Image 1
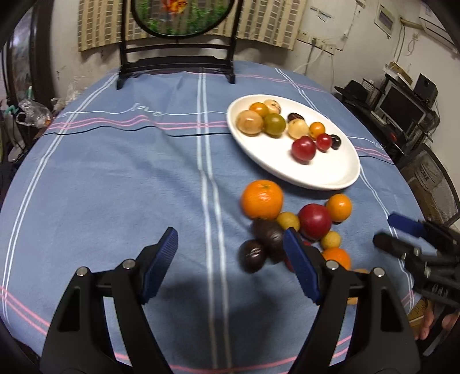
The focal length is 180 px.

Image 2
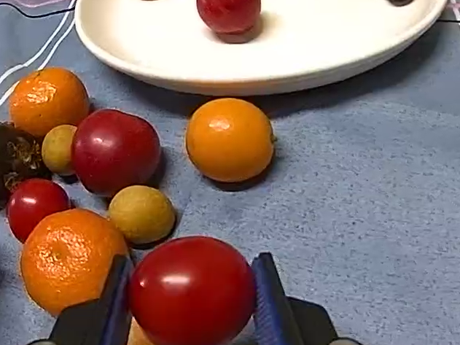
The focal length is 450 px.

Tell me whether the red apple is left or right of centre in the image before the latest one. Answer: right
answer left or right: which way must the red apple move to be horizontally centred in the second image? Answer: right
